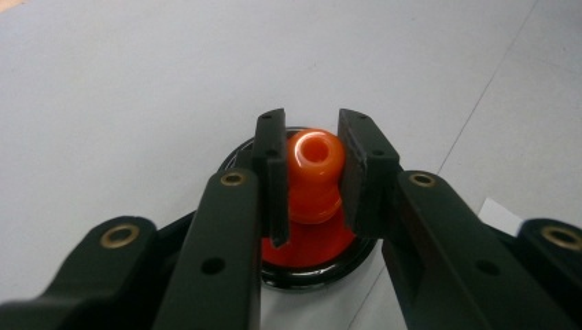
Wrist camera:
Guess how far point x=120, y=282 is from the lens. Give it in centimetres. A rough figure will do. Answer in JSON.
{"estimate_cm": 5}
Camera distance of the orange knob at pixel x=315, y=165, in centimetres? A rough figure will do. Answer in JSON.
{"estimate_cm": 10}
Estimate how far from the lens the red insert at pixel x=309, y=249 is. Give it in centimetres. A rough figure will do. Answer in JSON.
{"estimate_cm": 10}
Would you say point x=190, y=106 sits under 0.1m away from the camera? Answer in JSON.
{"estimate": false}
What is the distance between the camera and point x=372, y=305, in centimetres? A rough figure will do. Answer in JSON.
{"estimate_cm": 11}
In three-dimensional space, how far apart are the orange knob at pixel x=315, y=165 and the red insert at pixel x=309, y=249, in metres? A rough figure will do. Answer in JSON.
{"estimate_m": 0.03}
